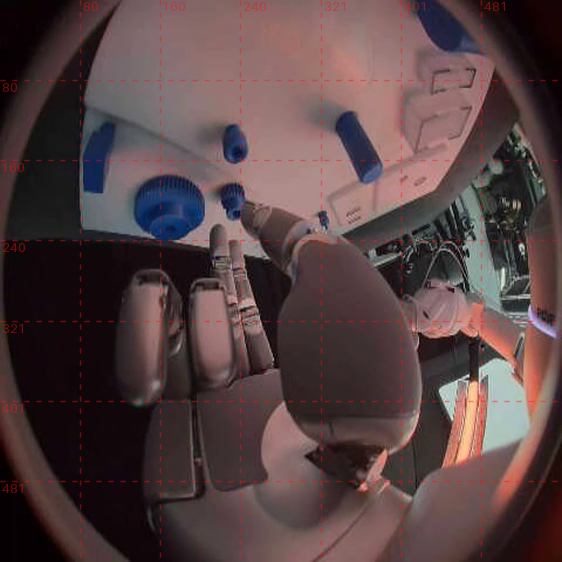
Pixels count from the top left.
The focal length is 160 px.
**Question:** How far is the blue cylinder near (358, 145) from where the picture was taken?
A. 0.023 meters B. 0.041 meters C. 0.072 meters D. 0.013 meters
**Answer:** C

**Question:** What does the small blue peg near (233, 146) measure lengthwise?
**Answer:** 0.018 meters.

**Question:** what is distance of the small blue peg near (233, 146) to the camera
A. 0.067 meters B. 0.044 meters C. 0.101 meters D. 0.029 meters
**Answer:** A

